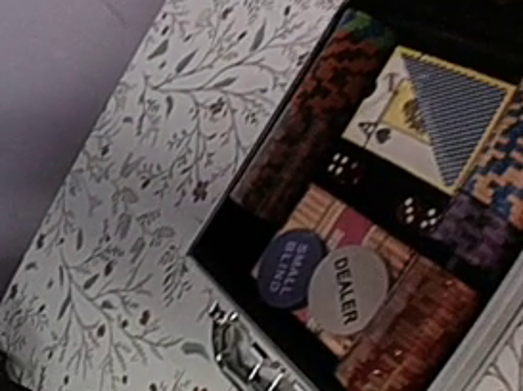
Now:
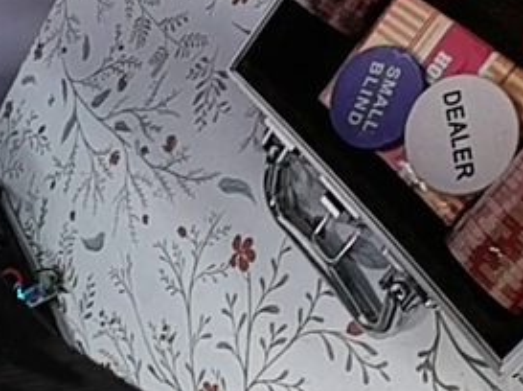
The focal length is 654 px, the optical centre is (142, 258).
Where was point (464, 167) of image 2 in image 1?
[350, 314]
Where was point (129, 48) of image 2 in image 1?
[114, 239]
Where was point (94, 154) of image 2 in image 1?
[85, 328]
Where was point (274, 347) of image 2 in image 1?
out of view
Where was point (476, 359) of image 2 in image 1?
out of view
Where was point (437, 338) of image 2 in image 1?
out of view
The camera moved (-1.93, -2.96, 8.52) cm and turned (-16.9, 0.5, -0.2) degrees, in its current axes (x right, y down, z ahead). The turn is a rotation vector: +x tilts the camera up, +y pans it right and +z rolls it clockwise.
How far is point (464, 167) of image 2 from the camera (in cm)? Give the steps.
In image 1: (350, 314)
Lens distortion: too large to triangulate
Depth ≈ 21.9 cm
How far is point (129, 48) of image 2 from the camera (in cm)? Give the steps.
In image 1: (114, 239)
Lens distortion: too large to triangulate
Depth ≈ 45.9 cm
